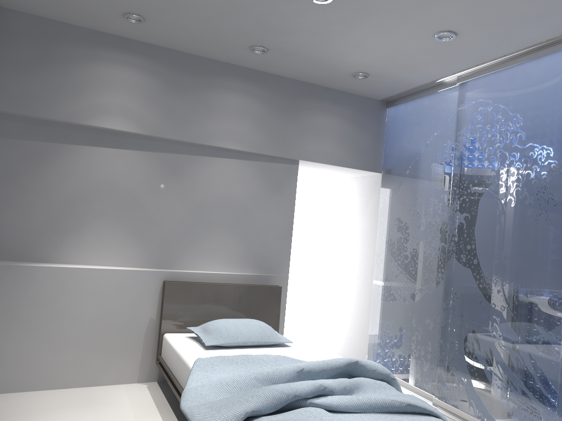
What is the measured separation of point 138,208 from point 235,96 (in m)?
1.30

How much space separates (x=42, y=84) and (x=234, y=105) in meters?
1.53

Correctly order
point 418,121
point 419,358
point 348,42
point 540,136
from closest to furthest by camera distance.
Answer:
point 540,136
point 348,42
point 419,358
point 418,121

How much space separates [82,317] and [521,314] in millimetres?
3148

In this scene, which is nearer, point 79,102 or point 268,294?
point 79,102

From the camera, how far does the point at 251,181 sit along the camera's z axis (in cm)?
444

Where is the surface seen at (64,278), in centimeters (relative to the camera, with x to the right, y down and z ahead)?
(-160, 50, 360)

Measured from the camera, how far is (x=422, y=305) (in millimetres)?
4247

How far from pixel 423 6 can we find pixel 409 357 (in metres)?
2.91

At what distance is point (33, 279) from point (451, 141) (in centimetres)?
346

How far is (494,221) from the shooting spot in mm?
3596

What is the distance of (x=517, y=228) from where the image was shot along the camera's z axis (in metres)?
3.41

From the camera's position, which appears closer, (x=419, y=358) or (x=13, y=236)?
(x=13, y=236)

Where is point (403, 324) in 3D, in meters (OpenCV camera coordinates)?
(1.12, 1.04, 4.45)

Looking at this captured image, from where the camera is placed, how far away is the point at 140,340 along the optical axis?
389 centimetres

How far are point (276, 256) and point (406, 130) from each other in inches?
68.5

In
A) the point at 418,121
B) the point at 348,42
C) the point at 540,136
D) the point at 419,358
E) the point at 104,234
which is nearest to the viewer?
the point at 540,136

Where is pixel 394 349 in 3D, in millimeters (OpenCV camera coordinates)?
(1055, 1295, 4530)

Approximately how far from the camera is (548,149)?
3254 mm

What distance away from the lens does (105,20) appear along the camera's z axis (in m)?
3.62

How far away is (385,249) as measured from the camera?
4.82 metres

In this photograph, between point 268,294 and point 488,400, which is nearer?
point 488,400

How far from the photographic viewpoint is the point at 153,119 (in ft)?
13.2
